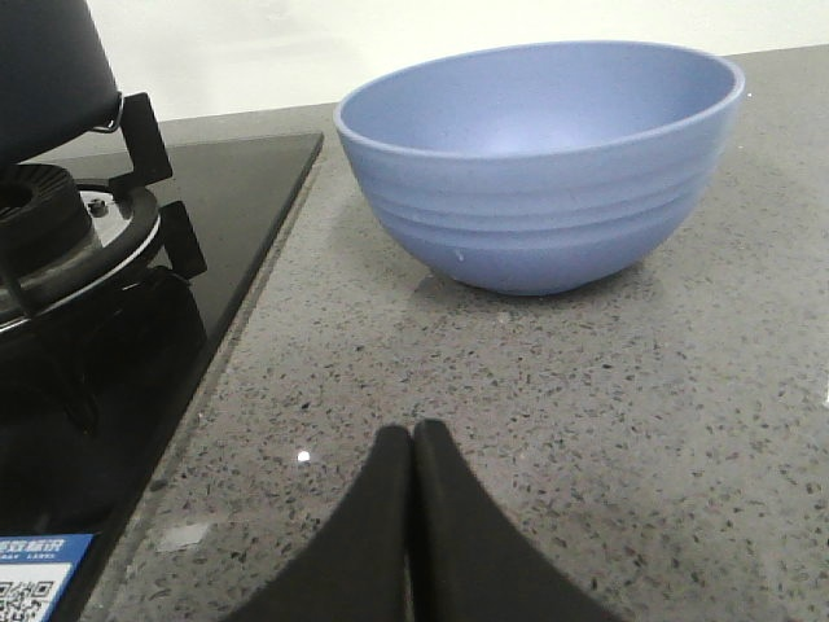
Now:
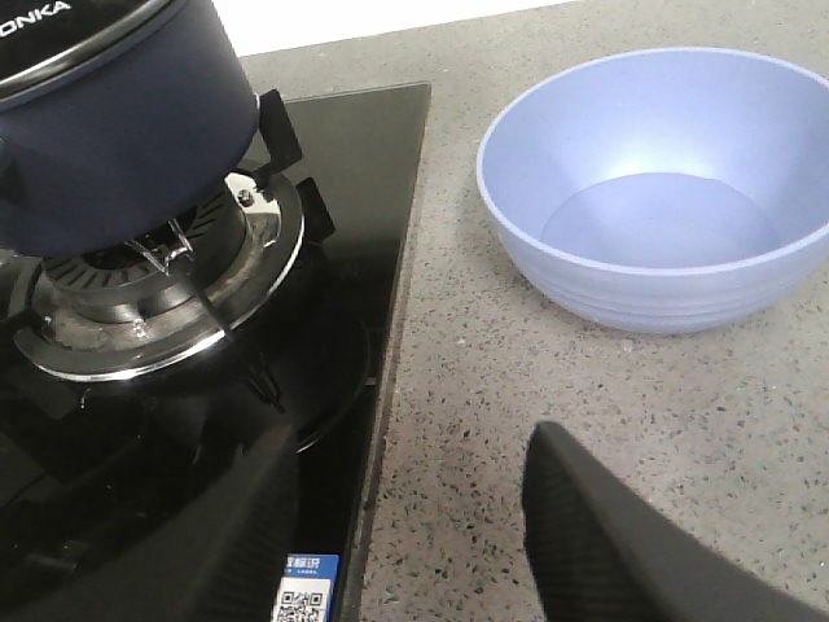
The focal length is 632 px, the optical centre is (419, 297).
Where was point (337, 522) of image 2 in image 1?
[106, 502]
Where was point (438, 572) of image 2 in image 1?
[235, 555]
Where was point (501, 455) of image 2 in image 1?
[345, 423]
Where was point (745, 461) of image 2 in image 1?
[636, 413]
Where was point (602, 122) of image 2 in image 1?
[481, 119]
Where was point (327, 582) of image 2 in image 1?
[66, 567]
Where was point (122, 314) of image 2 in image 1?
out of view
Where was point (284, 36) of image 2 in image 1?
[184, 106]
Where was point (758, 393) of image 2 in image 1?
[648, 350]
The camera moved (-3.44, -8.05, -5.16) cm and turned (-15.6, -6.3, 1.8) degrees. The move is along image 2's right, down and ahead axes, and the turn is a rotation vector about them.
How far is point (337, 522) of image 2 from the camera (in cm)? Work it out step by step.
In image 1: (106, 502)
Lens distortion: small
With the camera's turn undone = (106, 502) rotated by (15.6, 6.3, -1.8) degrees = (205, 326)
Disparity in y = 326 − 522 = -196 px
Pixels from centre = 326 − 297 = 29 px
Depth = (focal length × move down − pixels from centre × move ahead) ÷ disparity = (632 × (-8.05) − 29 × (-5.16)) ÷ (-196) = (-5087.6 − (-149.64)) ÷ (-196) = -4937.96 ÷ (-196) = 25.2 cm
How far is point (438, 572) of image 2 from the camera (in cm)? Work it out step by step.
In image 1: (235, 555)
Lens distortion: small
With the camera's turn undone = (235, 555) rotated by (15.6, 6.3, -1.8) degrees = (323, 370)
Disparity in y = 370 − 572 = -202 px
Pixels from centre = 370 − 297 = 73 px
Depth = (focal length × move down − pixels from centre × move ahead) ÷ disparity = (632 × (-8.05) − 73 × (-5.16)) ÷ (-202) = (-5087.6 − (-376.68)) ÷ (-202) = -4710.92 ÷ (-202) = 23.3 cm
